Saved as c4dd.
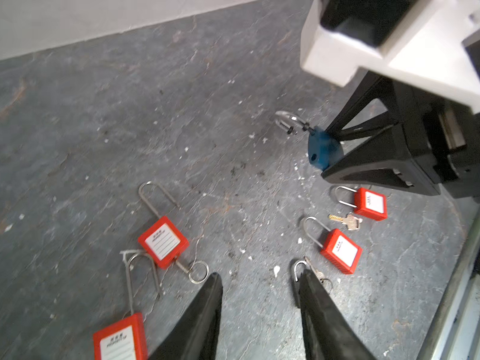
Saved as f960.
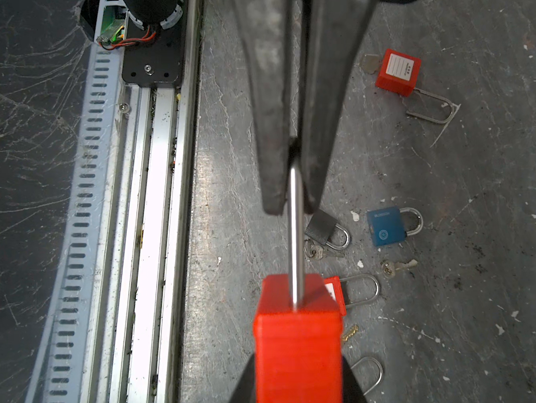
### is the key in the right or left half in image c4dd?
Right

